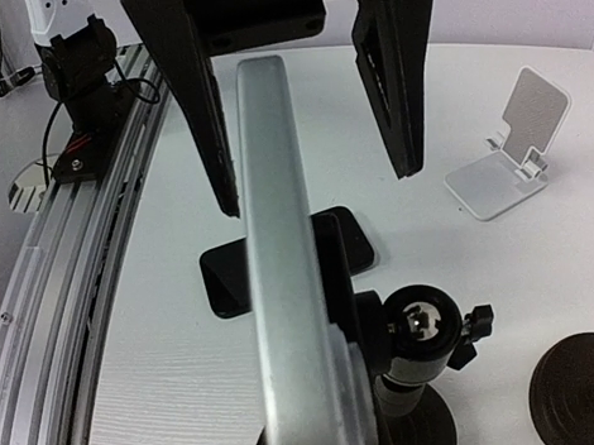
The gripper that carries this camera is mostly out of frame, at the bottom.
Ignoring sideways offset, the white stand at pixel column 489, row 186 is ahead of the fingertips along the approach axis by 32 cm.
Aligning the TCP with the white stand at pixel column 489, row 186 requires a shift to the right.
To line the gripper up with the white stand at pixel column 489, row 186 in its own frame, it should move 19 cm to the right and 8 cm down.
